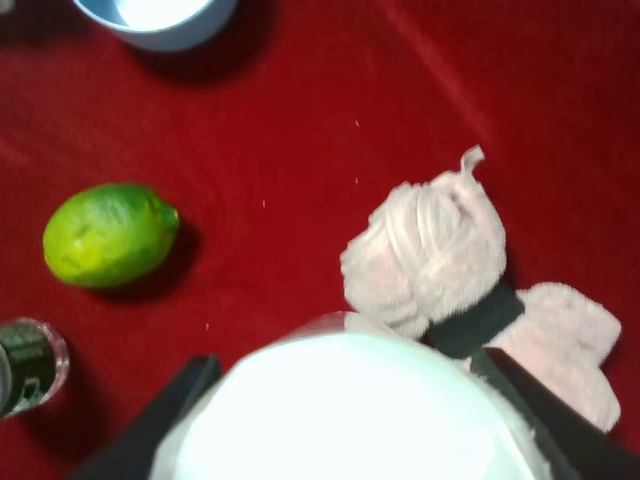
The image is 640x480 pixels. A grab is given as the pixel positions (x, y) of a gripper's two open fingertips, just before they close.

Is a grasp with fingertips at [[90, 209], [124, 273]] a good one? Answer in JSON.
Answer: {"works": false, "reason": "too_narrow"}

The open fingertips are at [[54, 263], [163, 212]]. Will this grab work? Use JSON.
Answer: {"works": false, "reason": "slips"}

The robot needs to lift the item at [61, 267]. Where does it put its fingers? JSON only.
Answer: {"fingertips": [[98, 176], [134, 297]]}

